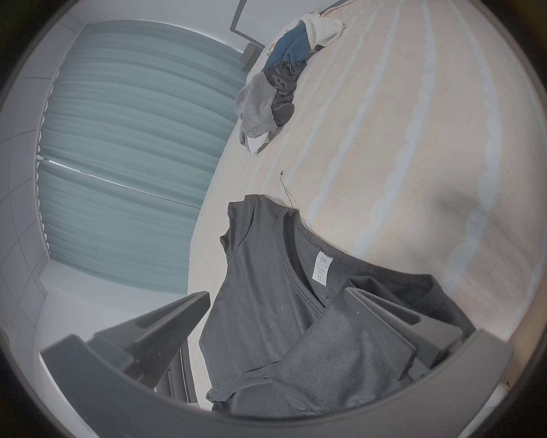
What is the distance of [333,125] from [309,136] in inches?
1.91

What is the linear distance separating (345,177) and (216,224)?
521mm

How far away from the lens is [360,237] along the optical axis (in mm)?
125

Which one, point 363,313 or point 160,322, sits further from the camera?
point 363,313

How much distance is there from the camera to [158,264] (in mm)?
1716

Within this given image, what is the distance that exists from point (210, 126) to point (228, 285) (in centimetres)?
147.2

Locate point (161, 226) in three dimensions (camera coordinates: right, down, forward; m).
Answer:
(-1.324, 0.085, 1.493)

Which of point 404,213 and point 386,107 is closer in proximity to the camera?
point 404,213

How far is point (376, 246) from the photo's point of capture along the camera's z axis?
0.363ft

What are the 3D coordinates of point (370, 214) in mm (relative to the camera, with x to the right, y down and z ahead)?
(90, -4, 121)

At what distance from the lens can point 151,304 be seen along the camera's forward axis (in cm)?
166.3

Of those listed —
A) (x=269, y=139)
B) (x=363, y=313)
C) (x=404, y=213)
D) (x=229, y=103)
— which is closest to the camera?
(x=363, y=313)

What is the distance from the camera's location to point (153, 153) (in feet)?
3.633

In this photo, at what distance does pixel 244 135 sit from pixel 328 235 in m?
0.432

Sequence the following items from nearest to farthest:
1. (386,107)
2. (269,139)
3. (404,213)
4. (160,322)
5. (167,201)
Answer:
1. (160,322)
2. (404,213)
3. (386,107)
4. (269,139)
5. (167,201)

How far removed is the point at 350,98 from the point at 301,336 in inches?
12.38

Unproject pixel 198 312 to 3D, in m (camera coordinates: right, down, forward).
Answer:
(-0.045, 0.056, 0.073)

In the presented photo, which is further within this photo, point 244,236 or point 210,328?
point 210,328

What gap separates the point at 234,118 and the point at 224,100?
0.212m

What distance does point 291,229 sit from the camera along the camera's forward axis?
0.200m

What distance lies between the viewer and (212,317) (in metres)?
0.368

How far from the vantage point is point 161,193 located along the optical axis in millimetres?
1326

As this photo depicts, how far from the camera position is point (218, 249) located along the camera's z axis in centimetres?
46.9
